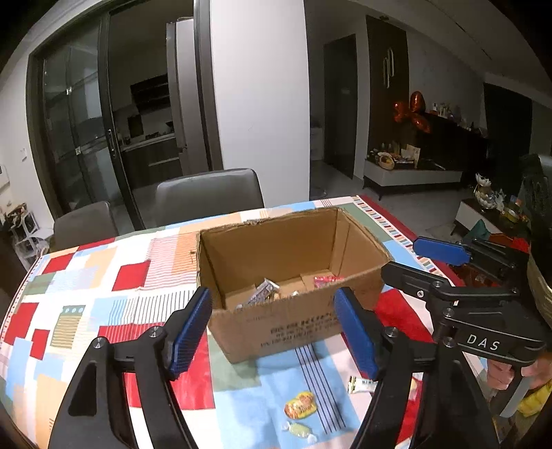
Distance of the point at [243, 270] from the lens?
359 millimetres
distance the point at [365, 119] and the point at [238, 85]
1790 millimetres
checking depth order, the point at [365, 119] or the point at [316, 155] nearer the camera?
the point at [365, 119]
Report the depth value at the point at [356, 83].
2027 millimetres
Verify: the point at [107, 291] has smaller depth from the camera than the point at [300, 373].
no
At what distance from the camera does the point at [238, 85] appear?
1016 millimetres
